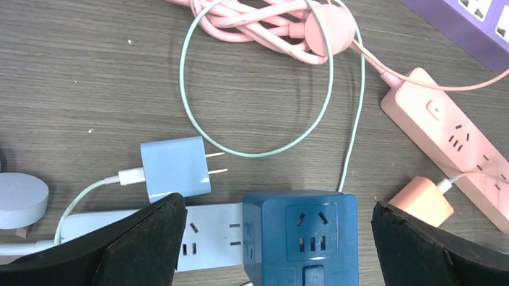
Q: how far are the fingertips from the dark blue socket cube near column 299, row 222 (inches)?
Approx. 1.2 inches
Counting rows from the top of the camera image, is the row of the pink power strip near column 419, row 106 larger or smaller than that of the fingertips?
Smaller
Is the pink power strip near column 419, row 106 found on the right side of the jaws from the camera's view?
Yes
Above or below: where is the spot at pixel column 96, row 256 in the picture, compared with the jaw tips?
Below
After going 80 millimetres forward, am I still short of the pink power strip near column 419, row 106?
Yes
